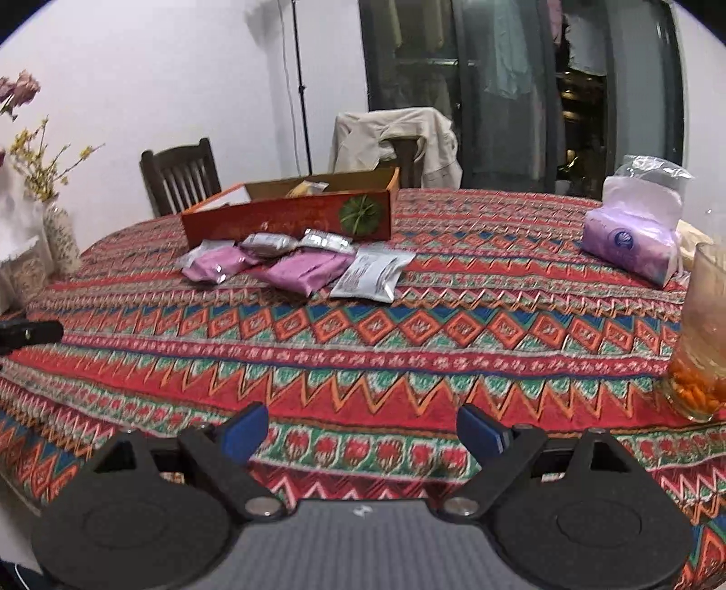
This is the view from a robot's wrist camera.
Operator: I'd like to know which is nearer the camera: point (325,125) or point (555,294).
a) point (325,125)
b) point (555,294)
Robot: b) point (555,294)
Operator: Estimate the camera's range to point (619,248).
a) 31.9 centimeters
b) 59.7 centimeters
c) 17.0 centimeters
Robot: a) 31.9 centimeters
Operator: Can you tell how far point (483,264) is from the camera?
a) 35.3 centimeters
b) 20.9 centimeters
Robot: a) 35.3 centimeters
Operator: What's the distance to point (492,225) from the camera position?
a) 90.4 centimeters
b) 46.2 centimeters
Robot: b) 46.2 centimeters
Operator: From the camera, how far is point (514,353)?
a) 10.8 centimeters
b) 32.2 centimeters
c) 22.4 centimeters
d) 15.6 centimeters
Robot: c) 22.4 centimeters
